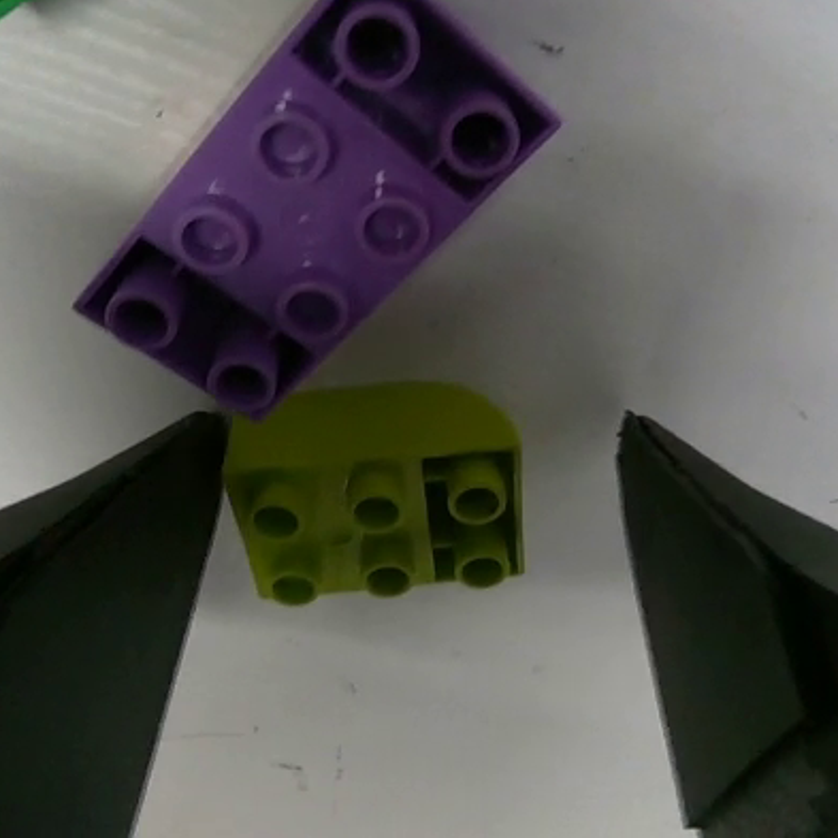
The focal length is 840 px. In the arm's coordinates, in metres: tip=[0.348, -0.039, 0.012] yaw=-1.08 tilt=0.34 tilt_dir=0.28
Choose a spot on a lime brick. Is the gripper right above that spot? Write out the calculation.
Lime brick: pixel (380, 519)
Spot straight below the gripper: (419, 431)
Offset right in the image: about -0.007 m
Offset up in the image: about -0.003 m
Image right, in the arm's axes = (cos(yaw), sin(yaw)) = (cos(-1.08), sin(-1.08)) = (0.471, -0.882)
Image up, in the arm's axes = (-sin(yaw), cos(yaw)) = (0.882, 0.471)
Move = offset right * image right + offset up * image up = -0.007 * (0.471, -0.882) + (-0.003) * (0.882, 0.471) = (-0.006, 0.005) m
New position = tip + move = (0.348, -0.039) + (-0.006, 0.005) = (0.342, -0.034) m
Distance to move = sqrt((-0.006)^2 + 0.005^2) = 0.008 m
Lined up (within 0.02 m)? 0.008 < 0.02, so yes
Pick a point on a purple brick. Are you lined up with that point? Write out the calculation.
Purple brick: pixel (323, 231)
Spot straight below the gripper: (419, 431)
Offset right in the image: about -0.013 m
Offset up in the image: about 0.048 m
Image right, in the arm's axes = (cos(yaw), sin(yaw)) = (cos(-1.08), sin(-1.08)) = (0.471, -0.882)
Image up, in the arm's axes = (-sin(yaw), cos(yaw)) = (0.882, 0.471)
Move = offset right * image right + offset up * image up = -0.013 * (0.471, -0.882) + 0.048 * (0.882, 0.471) = (0.036, 0.034) m
New position = tip + move = (0.348, -0.039) + (0.036, 0.034) = (0.384, -0.005) m
Distance to move = sqrt(0.036^2 + 0.034^2) = 0.050 m
Lined up (within 0.02 m)? 0.050 >= 0.02, so no
